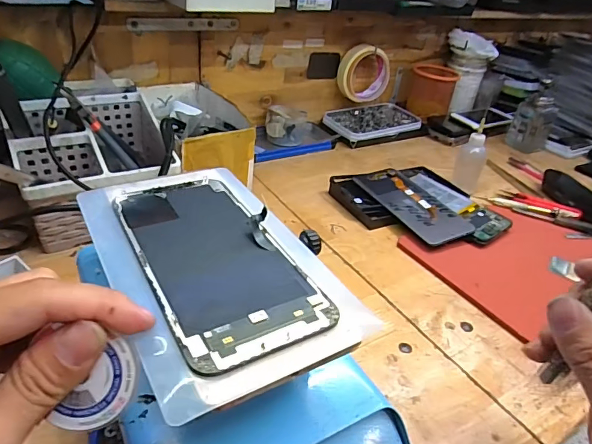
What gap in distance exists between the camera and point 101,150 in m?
0.454

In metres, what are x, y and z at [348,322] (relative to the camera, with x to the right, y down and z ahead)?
(0.025, 0.049, 0.211)

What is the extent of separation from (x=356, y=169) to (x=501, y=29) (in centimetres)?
48.5

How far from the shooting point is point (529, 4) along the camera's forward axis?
0.799 m

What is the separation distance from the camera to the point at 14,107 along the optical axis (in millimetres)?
406

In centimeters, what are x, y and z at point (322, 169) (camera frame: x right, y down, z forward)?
(4.0, -7.7, 64.6)

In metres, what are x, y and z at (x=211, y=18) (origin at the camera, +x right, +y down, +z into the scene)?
(-0.113, -0.273, 0.582)

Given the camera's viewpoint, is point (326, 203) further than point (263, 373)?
Yes

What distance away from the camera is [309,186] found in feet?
1.969

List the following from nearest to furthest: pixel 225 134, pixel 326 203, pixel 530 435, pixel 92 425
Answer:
pixel 92 425 → pixel 530 435 → pixel 225 134 → pixel 326 203

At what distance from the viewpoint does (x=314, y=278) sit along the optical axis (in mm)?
234

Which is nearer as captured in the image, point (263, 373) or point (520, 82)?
point (263, 373)

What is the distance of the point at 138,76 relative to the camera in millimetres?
572

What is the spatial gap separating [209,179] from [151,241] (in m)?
0.079

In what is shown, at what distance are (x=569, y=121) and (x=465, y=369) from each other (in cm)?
67.3

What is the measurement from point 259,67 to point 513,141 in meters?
0.474

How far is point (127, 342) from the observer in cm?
18.7

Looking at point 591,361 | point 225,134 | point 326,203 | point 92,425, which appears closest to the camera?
point 92,425

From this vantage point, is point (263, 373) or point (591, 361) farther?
point (591, 361)

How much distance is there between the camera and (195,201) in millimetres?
287

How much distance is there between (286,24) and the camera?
642 mm

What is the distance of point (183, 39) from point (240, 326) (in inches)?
19.39

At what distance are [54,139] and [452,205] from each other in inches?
18.01
